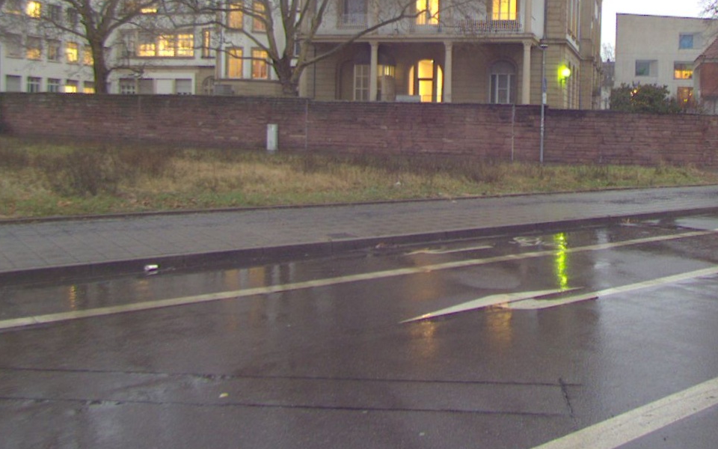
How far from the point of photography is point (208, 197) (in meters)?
12.6

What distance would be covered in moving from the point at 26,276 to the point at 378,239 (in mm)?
4341

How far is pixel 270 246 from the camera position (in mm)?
9496

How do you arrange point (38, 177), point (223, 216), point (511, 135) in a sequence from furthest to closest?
point (511, 135)
point (38, 177)
point (223, 216)

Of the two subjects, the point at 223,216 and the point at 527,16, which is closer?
the point at 223,216

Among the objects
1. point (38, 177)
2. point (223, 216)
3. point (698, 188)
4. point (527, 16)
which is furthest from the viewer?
point (527, 16)

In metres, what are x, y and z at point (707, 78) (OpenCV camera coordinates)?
(31.86, -12.66, 63.94)

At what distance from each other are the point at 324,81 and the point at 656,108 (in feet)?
74.8

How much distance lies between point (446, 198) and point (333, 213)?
10.7 feet

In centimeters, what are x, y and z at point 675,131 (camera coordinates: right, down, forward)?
(1307, -363, 2925)

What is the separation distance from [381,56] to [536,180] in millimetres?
25620

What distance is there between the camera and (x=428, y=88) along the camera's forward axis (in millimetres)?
49278

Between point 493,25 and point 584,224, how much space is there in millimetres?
31689

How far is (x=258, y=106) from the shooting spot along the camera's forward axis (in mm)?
33924

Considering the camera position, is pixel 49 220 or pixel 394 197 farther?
pixel 394 197

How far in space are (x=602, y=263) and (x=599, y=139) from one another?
22076 millimetres

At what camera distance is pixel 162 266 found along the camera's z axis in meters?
8.67

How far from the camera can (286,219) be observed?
451 inches

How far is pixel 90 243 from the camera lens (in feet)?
30.3

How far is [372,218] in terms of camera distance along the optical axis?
38.5 ft

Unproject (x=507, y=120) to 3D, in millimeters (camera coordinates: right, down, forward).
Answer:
(6155, -4119, 29949)

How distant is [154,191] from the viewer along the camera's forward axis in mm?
13189

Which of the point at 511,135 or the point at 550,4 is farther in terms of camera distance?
the point at 550,4
